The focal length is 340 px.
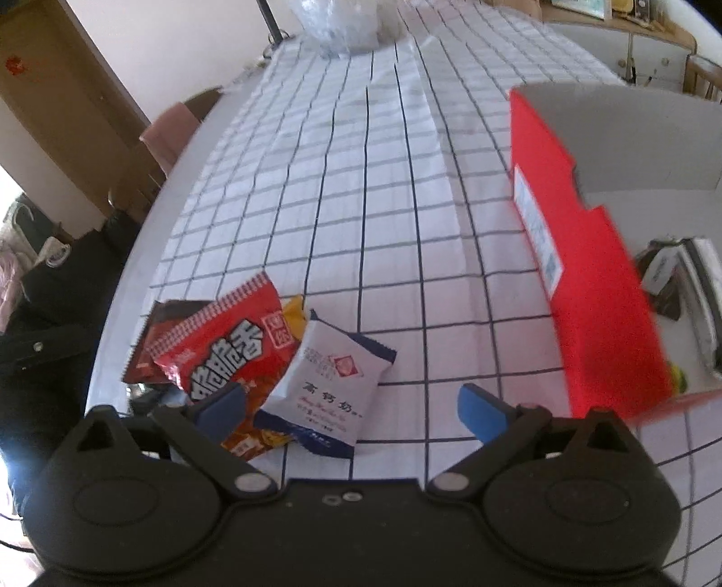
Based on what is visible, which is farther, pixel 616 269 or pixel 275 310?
pixel 275 310

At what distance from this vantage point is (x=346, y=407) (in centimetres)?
19.3

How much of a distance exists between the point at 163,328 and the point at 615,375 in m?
0.275

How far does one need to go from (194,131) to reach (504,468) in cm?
93.7

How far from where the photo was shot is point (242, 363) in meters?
0.200

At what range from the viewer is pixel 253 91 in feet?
1.938

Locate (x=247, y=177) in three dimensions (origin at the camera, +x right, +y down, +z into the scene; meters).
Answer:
(-0.139, -0.171, 0.395)

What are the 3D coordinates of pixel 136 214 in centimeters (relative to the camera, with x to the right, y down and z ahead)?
(-50.9, -22.1, 63.9)

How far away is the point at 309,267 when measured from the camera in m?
0.285

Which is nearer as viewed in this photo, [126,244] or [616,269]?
[616,269]

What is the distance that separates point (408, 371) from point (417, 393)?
0.016 metres

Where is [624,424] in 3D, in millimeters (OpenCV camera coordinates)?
(74, 31, 66)

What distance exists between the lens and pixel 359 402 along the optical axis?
19.8 centimetres

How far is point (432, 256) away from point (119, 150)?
259.7 cm

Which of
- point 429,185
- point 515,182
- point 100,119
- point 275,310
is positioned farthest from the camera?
point 100,119

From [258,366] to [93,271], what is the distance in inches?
25.24

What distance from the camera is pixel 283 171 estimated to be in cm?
37.3

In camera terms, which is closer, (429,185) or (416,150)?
(429,185)

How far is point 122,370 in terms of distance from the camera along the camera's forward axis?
30.1 cm

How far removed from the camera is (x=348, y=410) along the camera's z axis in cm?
19.3

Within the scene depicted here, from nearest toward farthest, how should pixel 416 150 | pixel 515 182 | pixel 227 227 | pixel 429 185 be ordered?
pixel 515 182, pixel 429 185, pixel 416 150, pixel 227 227

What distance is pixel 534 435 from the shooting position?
71mm

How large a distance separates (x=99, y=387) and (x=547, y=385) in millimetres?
439
